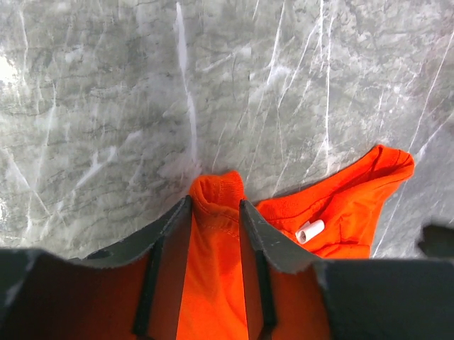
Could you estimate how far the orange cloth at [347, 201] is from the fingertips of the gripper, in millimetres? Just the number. 134
